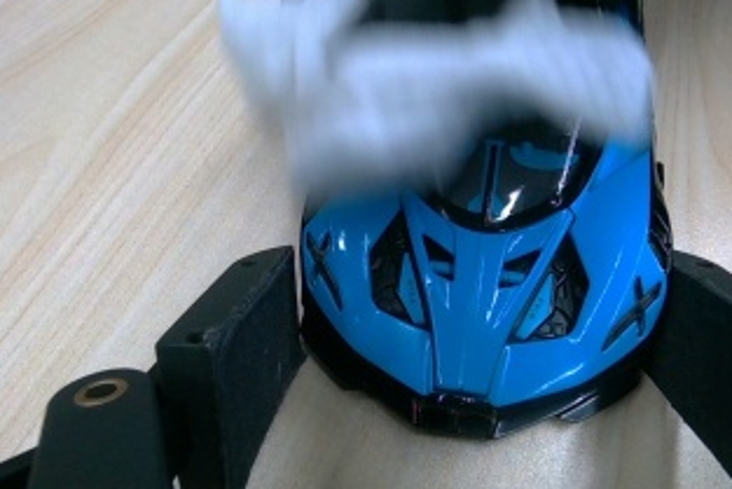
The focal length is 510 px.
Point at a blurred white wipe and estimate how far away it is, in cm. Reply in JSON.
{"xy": [443, 94], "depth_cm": 6.7}
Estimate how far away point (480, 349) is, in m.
0.080
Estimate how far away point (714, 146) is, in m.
0.131
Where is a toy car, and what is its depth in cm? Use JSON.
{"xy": [478, 305], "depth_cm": 7.9}
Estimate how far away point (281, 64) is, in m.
0.079
